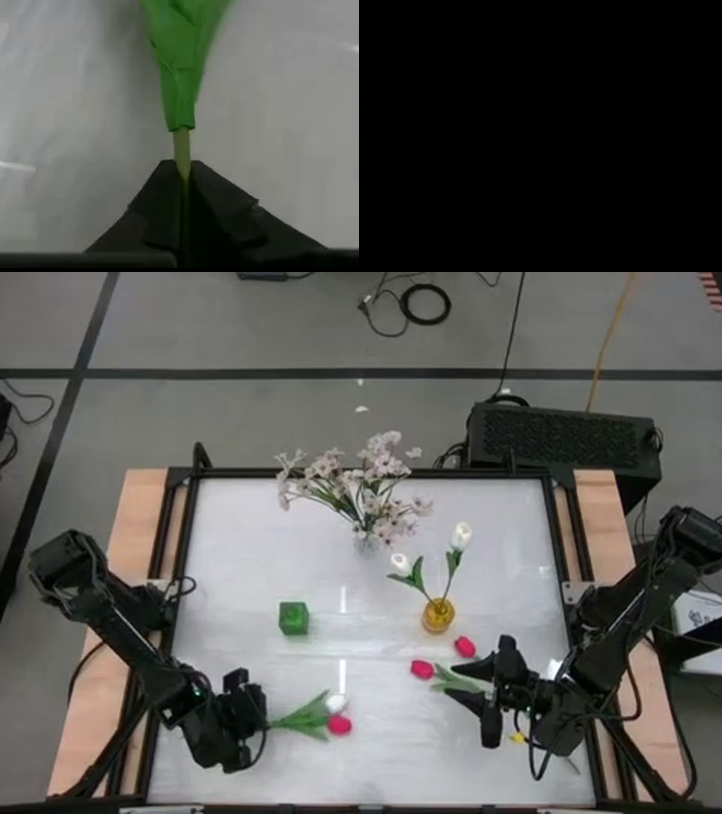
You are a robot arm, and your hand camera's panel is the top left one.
* **the flower at pixel (183, 17) above/below tool axis (wrist cam) (mm; count down as positive):** -47
* **lateral gap from the fingertips to the flower at pixel (183, 17) (mm; count right as positive):** 2
* **the flower at pixel (183, 17) approach depth from the gripper tips (mm):** 18
